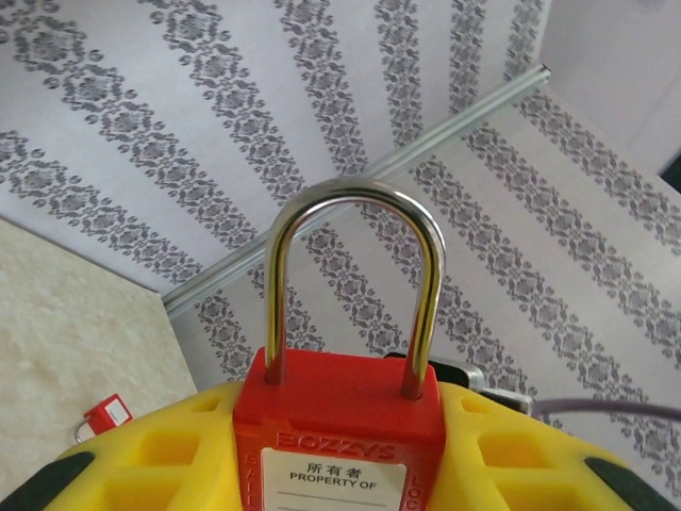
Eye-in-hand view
Taking 20 cm as the threshold, is the surface at x=213, y=429 beyond it from the camera? (Y/N)
N
depth of the surface at x=444, y=88
Answer in centimeters.
Looks like 80.1 cm.
What's the distance to the surface at x=153, y=113 from the camera position? Answer in centimeters.
I'd say 53.9 cm.
What's the camera depth reading for the surface at x=497, y=386? Answer in centimeters.
Roughly 71.4 cm.
Which is nearer to the camera, would you say: the surface at x=217, y=348 or the surface at x=123, y=418?
The surface at x=123, y=418, by the look of it.
